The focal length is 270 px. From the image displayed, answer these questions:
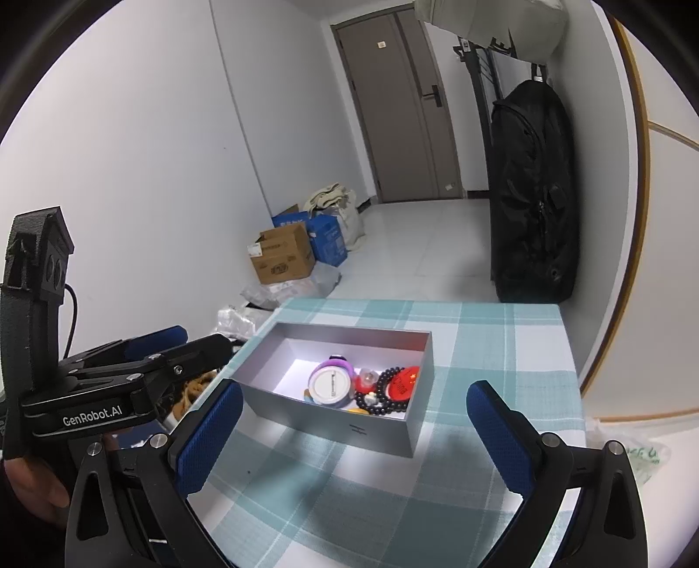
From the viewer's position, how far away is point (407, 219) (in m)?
2.01

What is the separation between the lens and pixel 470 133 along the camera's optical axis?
1.85 meters

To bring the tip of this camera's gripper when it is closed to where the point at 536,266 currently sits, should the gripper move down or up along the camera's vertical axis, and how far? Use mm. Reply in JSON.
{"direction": "up", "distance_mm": 100}

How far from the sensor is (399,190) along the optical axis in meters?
2.47

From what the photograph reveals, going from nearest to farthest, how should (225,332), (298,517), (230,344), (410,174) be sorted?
(230,344)
(298,517)
(225,332)
(410,174)

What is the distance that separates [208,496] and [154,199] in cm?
108.1

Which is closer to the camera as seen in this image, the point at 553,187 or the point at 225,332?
the point at 553,187

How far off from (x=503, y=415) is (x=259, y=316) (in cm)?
117.7

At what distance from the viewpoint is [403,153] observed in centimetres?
222.0

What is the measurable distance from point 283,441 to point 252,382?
7.5cm

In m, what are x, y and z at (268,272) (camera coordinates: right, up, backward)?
(-0.423, 0.148, -1.249)

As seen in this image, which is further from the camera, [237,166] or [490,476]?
[237,166]

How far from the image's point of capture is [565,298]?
16.51 inches

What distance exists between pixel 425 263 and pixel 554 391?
1231 mm

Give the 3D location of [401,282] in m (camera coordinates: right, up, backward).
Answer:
(0.220, 0.097, -1.275)

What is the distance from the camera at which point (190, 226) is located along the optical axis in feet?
3.19

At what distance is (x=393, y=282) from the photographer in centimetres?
130.0

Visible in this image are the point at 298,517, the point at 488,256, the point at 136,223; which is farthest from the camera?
the point at 488,256

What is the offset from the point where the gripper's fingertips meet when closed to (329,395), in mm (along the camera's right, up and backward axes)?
(-27, -53, -120)

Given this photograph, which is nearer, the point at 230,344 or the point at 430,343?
the point at 230,344

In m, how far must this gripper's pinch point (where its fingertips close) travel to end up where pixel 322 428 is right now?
0.12

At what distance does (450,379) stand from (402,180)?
2508 millimetres

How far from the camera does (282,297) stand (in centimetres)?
116.5

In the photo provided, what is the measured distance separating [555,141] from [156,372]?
525 mm

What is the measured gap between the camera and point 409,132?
2.07 metres

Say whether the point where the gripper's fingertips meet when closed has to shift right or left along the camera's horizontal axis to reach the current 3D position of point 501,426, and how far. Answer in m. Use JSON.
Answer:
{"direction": "right", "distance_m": 0.047}

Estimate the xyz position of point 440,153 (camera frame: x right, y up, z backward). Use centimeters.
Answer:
(76.7, 135.5, -207.8)
